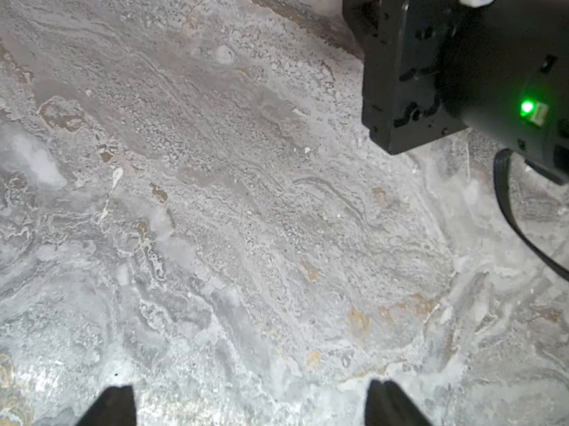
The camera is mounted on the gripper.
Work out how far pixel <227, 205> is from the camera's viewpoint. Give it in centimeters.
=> It's roughly 23.5 cm from the lens.
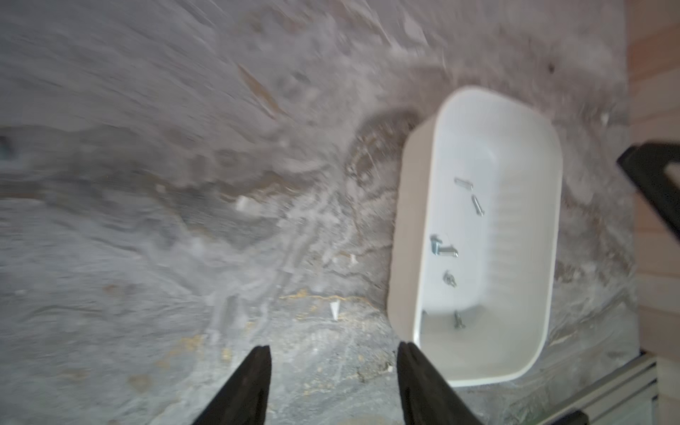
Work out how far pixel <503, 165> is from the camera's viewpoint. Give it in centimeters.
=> It's roughly 29.1 cm from the lens.
